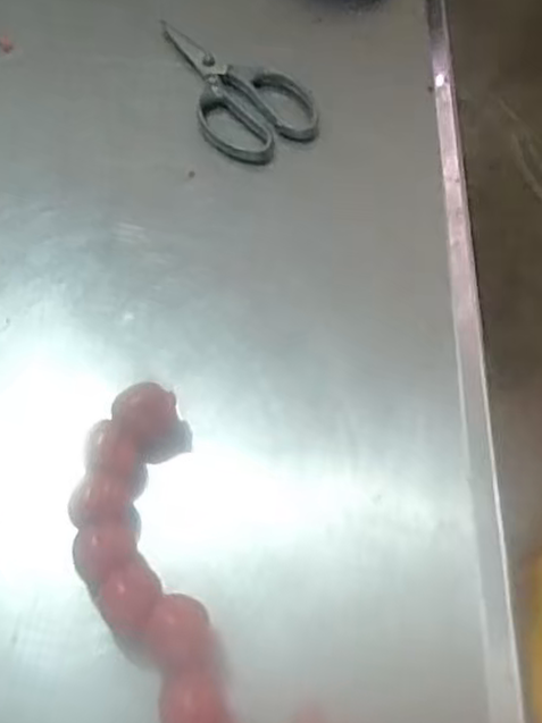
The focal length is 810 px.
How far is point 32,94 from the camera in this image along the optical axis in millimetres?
666

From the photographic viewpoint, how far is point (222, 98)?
0.688 m

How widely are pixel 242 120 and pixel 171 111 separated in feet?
0.206

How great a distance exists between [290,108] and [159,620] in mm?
440

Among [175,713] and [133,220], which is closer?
[175,713]

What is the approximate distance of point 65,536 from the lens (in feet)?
1.650

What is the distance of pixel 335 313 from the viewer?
609mm

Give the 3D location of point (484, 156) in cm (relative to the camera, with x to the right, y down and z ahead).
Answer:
(42.3, -41.1, 162.1)

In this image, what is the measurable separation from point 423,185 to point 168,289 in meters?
0.219

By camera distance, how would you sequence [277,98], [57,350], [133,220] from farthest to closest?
[277,98] → [133,220] → [57,350]

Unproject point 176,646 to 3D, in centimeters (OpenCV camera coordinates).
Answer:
(-5.0, 14.8, 44.3)

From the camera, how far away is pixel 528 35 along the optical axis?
1.750 metres

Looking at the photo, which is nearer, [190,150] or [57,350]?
[57,350]

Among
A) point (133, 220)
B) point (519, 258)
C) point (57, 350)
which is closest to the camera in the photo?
point (57, 350)

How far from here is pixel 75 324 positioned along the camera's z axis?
0.576 meters

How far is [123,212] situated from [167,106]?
0.121m

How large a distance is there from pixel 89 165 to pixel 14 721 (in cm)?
40.2

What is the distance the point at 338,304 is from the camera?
0.611m

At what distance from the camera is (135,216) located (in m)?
0.629

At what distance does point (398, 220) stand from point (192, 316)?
180mm

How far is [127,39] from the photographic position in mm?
741

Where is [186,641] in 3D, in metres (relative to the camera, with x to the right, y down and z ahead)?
(-0.045, 0.146, 0.444)
